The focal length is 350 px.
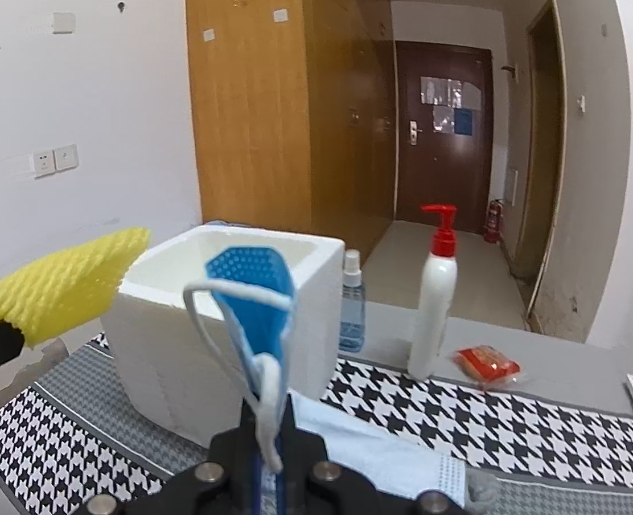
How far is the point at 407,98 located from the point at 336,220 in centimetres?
235.4

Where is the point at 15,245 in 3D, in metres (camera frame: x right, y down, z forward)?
(-0.922, -0.083, 0.791)

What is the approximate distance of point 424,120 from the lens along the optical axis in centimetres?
343.5

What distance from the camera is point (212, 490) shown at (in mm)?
63

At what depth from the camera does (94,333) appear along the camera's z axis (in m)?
1.128

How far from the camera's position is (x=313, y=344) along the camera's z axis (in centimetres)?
29.9

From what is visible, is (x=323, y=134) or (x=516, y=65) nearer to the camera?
(x=323, y=134)

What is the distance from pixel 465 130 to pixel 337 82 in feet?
7.457

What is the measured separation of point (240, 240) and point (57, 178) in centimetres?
98.1

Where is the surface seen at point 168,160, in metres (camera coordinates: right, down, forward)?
(-0.641, -0.454, 1.430)

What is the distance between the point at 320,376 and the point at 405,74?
3.785m

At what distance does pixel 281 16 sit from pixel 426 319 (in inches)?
55.03

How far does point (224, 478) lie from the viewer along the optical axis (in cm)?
6.7

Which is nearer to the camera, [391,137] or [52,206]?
[52,206]

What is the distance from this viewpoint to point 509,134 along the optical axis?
3.018m

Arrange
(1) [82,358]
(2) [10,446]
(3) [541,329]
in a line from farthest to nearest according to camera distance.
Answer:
(3) [541,329] > (1) [82,358] > (2) [10,446]

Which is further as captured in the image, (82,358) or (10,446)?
(82,358)

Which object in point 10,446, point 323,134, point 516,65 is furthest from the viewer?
point 516,65

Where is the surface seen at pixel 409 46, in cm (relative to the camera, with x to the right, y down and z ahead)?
(106.0, -228.8, 318.6)

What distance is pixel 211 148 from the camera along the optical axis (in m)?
1.557

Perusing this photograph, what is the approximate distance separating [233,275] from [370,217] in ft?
8.685

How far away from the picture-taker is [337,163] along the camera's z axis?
5.789 feet

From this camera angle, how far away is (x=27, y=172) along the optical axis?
0.802 meters
